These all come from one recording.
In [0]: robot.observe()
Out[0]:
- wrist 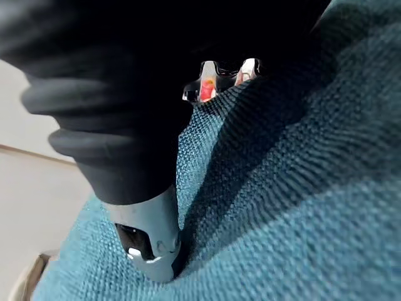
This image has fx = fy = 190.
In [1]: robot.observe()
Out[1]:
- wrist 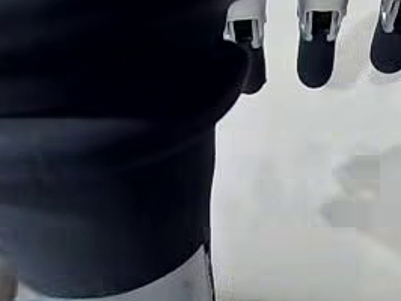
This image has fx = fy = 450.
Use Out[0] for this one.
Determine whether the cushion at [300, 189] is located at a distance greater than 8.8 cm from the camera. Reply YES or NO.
NO
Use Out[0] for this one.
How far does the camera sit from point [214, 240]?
About 7.0 cm.
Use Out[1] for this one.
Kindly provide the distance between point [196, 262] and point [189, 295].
0.5 cm or so.
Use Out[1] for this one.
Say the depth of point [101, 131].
Somewhere near 5.2 cm.
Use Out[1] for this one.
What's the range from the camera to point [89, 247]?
Maybe 6.0 cm.
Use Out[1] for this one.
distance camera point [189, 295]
Maybe 6.8 cm.
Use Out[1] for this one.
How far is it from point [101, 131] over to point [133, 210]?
Somewhere around 1.2 cm.
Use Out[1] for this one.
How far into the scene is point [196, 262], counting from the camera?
It's about 6.8 cm away.
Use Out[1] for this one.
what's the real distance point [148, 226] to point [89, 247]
0.8 cm or so.
